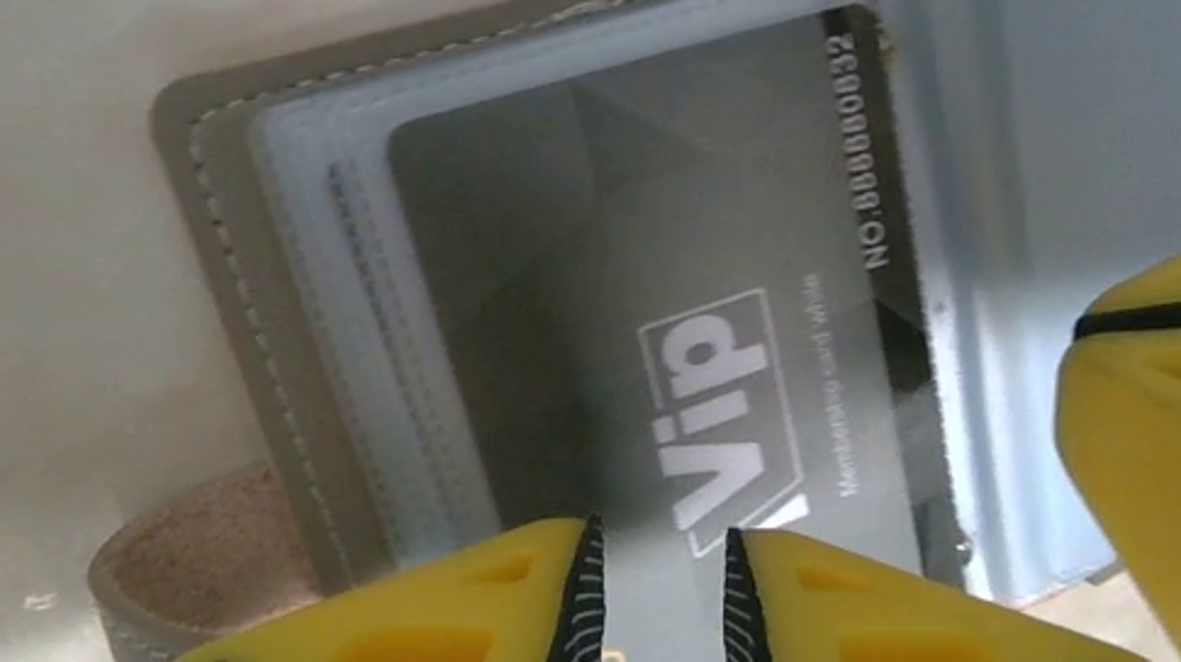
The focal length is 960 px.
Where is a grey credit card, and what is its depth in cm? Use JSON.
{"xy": [665, 244], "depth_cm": 10.6}
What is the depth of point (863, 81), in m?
0.11
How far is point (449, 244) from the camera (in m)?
0.10
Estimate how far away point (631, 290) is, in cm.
10.6
